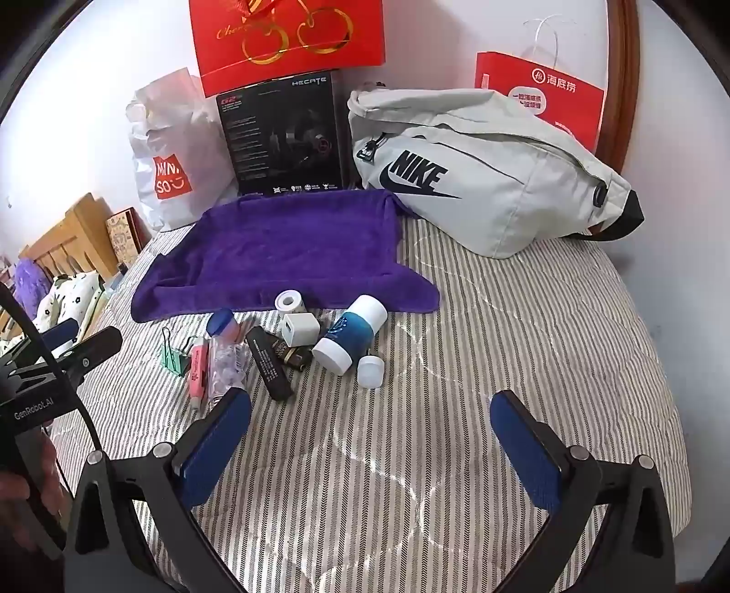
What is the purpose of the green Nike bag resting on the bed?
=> The Nike bag is not green but off-white, and it appears to be intended for carrying belongings.
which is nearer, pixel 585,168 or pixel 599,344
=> Pixel 585,168
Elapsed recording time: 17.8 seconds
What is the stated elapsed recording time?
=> The stated elapsed recording time is 17.8 seconds.
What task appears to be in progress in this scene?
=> A gripper appears to be positioned to pick up or sort the small items lying on the bed.
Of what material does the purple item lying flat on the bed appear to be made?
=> It appears to be made of a soft, towel-like fabric.
